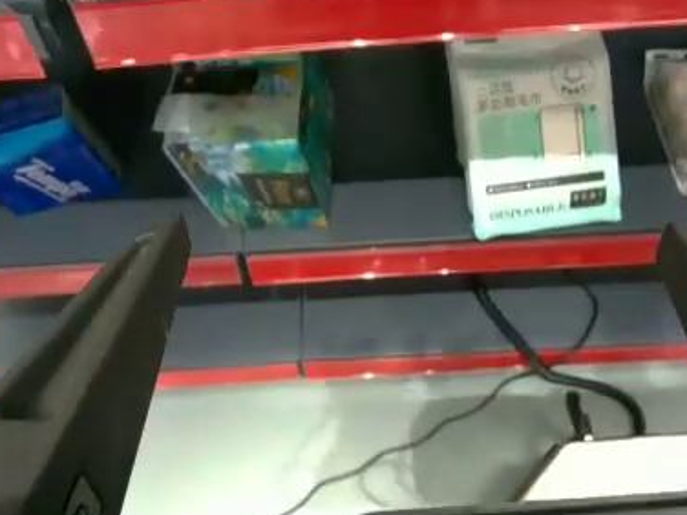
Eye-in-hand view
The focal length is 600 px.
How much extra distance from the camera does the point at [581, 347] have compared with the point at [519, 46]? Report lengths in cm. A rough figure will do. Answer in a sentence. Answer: The difference in camera distance, the point at [581, 347] minus the point at [519, 46], is 36 cm.
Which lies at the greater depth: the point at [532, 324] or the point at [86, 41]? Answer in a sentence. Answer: Between the point at [532, 324] and the point at [86, 41], the more distant from the lens is the point at [532, 324].
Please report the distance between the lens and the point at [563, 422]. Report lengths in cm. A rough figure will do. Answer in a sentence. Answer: The distance from the camera to the point at [563, 422] is 110 cm.
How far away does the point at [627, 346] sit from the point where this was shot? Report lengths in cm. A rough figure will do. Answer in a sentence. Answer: Looking through the camera, the point at [627, 346] is about 103 cm away.
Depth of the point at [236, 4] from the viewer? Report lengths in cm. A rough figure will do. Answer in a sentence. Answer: Relative to the camera, the point at [236, 4] sits at a depth of 37 cm.
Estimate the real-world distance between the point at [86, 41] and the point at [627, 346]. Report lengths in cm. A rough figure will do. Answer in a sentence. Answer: distance from the point at [86, 41] to the point at [627, 346] is roughly 97 cm
